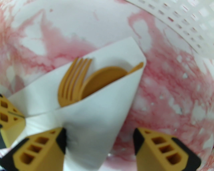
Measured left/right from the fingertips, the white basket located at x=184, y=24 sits 7 cm to the right.
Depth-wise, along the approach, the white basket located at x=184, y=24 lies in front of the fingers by 2 cm.
